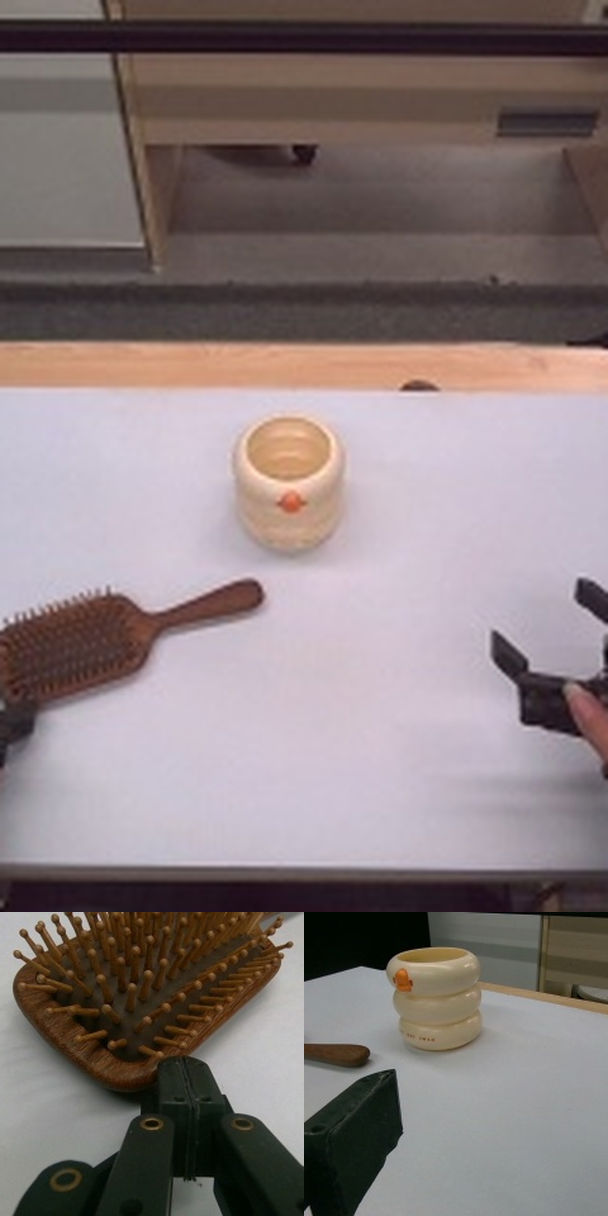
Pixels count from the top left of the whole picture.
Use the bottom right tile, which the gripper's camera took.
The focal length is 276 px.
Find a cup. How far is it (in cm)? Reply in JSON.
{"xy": [434, 998], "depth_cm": 28.5}
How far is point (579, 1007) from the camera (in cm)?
48.0
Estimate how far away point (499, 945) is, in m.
1.519
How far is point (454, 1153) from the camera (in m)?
0.199
